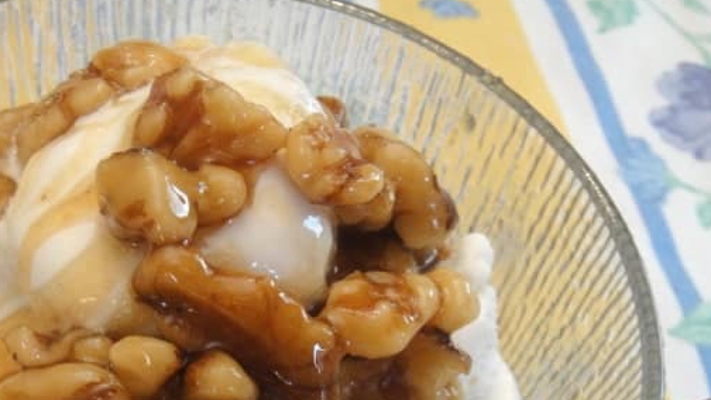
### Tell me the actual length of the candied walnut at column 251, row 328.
3.5cm or so.

